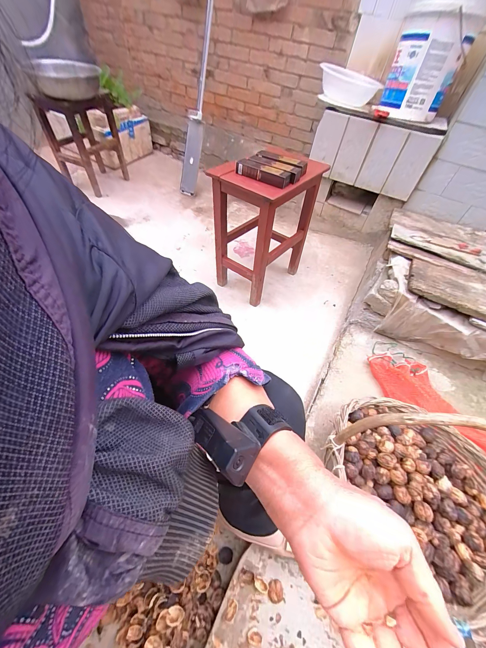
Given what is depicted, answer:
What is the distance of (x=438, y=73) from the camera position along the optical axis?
4.112 feet

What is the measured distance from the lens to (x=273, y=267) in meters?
1.384

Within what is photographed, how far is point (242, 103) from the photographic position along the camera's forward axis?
1.787 meters

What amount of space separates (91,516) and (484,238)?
1.853 meters

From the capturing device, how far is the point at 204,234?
5.326ft

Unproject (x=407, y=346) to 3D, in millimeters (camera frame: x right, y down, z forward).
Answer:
(677, 91, 1026)

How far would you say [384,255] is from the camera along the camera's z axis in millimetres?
1229

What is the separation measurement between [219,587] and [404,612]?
569 millimetres

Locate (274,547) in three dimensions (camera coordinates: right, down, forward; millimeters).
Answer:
(66, 470, 524)

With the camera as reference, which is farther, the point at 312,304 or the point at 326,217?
the point at 326,217

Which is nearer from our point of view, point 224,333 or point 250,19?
point 224,333

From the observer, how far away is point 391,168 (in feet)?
4.716

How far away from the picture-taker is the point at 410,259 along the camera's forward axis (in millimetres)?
1090

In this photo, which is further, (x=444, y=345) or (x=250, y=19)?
(x=250, y=19)

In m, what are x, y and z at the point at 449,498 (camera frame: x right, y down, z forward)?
(0.468, 0.397, 0.565)

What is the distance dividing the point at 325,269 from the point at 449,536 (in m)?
1.216

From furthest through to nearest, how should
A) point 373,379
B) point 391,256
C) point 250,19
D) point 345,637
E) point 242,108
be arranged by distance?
point 242,108
point 250,19
point 391,256
point 373,379
point 345,637

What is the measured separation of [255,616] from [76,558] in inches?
23.90

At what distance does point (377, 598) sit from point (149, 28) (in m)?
3.016

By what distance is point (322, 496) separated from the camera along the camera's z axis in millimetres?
190

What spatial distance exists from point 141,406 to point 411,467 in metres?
0.670

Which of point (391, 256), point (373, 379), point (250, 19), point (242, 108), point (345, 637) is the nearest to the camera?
point (345, 637)

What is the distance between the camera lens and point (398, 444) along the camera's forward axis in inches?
23.76
